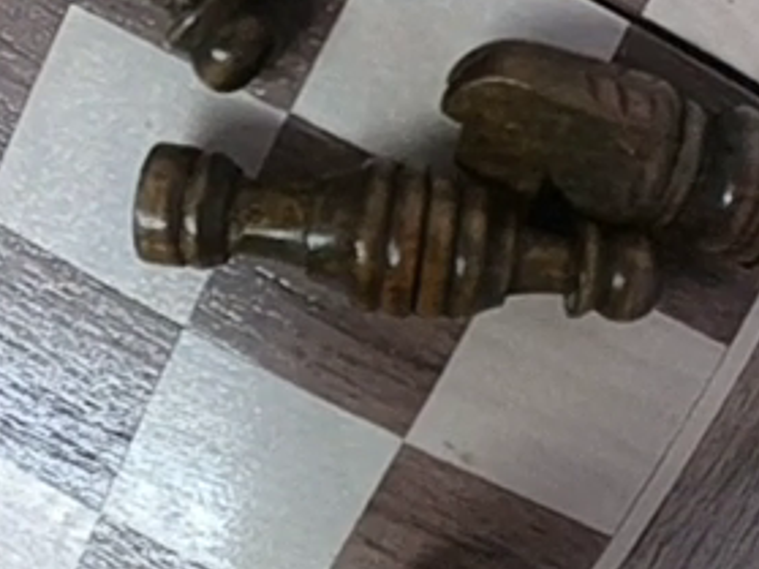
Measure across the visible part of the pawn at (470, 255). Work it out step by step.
Actual span ≈ 5.7 cm
Edges: (139, 183), (657, 297)
Span in the image = √((657 - 139)² + (297 - 183)²) = 530 px
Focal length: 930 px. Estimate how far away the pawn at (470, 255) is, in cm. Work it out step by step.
Depth = focal length × actual span / span in the image = 930 × 5.7 / 530 = 10.0 cm
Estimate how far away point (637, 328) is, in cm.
11.2
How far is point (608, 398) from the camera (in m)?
0.113
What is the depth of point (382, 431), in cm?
11.3
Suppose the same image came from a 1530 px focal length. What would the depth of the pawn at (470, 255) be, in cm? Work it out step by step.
Depth = focal length × actual span / span in the image = 1530 × 5.7 / 530 = 16.5 cm
